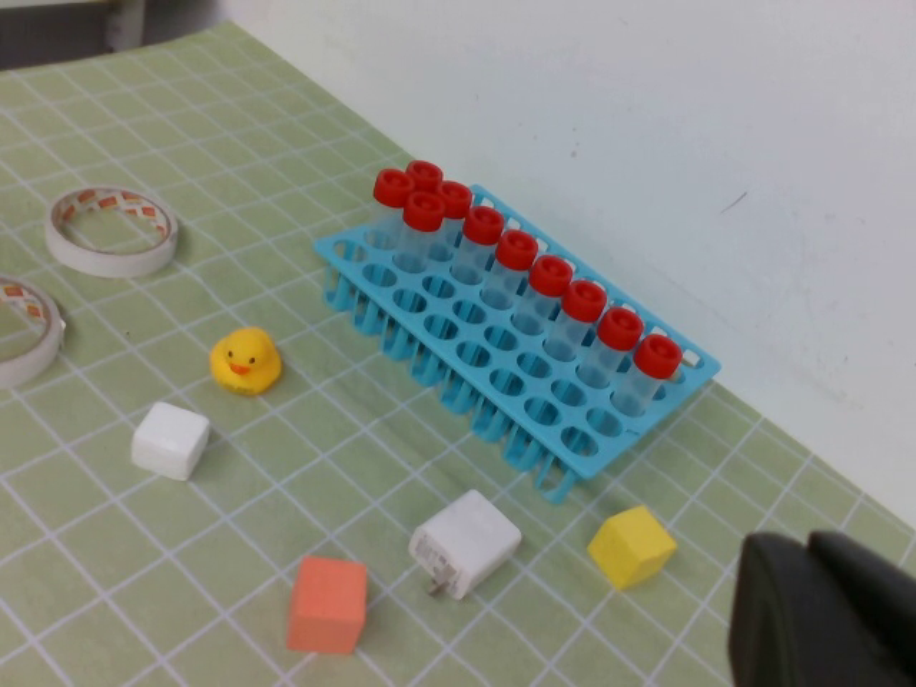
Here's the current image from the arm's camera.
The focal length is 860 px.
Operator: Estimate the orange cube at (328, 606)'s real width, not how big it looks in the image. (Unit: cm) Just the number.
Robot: 3.9
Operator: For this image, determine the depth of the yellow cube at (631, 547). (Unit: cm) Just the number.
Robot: 54.2
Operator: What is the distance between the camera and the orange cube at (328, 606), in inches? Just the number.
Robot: 17.8
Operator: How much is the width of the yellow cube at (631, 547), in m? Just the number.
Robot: 0.049
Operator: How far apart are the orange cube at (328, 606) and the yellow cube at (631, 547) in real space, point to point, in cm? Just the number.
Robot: 19.9
